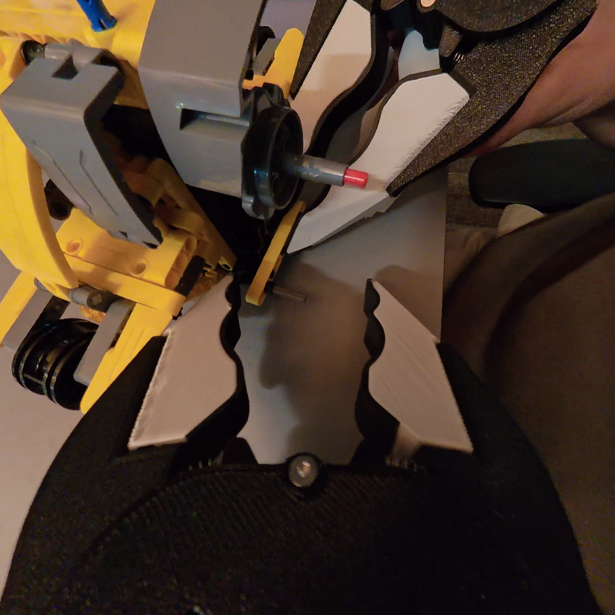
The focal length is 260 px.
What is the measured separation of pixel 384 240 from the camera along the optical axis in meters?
0.174

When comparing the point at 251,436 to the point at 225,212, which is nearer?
the point at 225,212

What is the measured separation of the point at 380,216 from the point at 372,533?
175mm

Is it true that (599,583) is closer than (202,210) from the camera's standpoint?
No

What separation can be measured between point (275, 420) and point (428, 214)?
16.6cm

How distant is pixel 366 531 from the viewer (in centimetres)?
4.4

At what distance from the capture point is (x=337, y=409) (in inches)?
5.66

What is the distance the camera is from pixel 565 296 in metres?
0.168

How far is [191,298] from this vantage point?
129 mm

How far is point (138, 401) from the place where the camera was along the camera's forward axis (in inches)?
2.74

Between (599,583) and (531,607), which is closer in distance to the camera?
(531,607)

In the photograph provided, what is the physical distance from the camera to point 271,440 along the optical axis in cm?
14.1

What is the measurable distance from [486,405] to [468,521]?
33 millimetres

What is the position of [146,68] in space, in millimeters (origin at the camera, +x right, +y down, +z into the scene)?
(-33, -50, 54)

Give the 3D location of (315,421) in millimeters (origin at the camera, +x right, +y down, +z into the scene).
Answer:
(4, 63, 143)

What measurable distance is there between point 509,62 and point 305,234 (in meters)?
0.097

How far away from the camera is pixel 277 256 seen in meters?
0.145

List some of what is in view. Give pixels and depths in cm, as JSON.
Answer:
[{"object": "black wheel", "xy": [271, 159], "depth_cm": 8.0}, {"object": "grey table", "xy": [30, 416], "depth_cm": 15.5}, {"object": "dark armrest", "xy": [539, 173], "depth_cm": 27.7}, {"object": "thin yellow beam", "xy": [271, 263], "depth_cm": 14.5}]
